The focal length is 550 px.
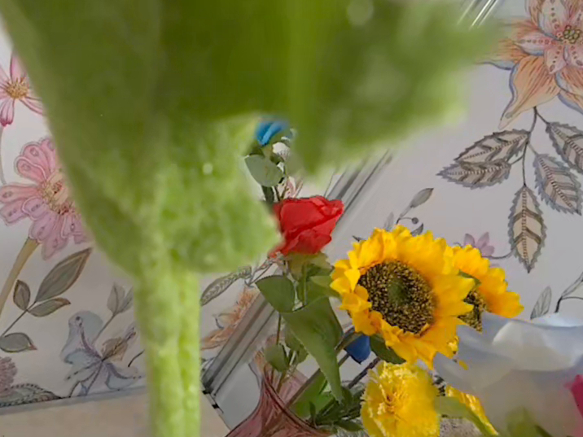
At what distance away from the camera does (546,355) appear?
0.775 ft

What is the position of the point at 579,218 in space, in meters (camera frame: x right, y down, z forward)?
(0.353, -0.001, 0.790)

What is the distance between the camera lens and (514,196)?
32.54 inches

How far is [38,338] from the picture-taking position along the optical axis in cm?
60.0

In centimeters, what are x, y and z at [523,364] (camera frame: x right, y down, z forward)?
(8.7, 5.4, 24.0)

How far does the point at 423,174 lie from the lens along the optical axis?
88.8 cm

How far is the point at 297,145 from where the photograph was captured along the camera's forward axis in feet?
0.25

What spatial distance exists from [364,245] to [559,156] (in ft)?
1.72

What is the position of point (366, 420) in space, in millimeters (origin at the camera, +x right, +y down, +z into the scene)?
(56, 156, 479)

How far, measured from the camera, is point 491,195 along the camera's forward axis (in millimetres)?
840

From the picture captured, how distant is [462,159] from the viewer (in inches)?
34.04

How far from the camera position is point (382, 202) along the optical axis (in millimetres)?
910

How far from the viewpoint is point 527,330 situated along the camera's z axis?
9.70 inches

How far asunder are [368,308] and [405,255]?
0.169 ft
